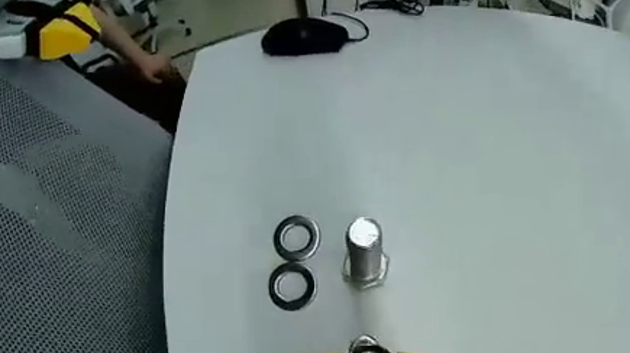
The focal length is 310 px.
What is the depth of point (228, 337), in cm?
19.8
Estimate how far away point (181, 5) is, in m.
2.467
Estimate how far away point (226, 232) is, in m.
0.235
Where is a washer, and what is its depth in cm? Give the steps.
Position in the image: (296, 220)
Opposite edges: (296, 214), (296, 261)
Size in the image = 261 - 214 = 47 px
Real size: about 3.7 cm
Depth = focal length * real size / size in the image = 310 * 3.7 / 47 = 24.4 cm
